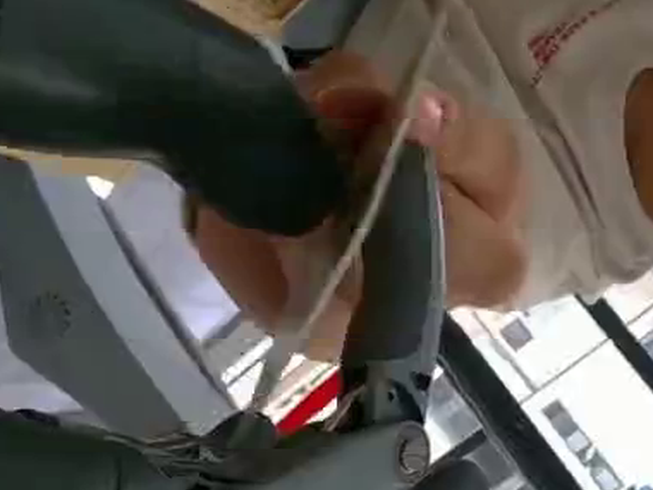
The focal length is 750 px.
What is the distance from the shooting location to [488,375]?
3245mm

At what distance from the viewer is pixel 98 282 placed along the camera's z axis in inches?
53.40

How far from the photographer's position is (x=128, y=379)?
4.183 feet

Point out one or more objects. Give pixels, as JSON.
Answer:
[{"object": "thin card", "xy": [365, 227]}]

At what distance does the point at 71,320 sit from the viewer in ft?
4.37
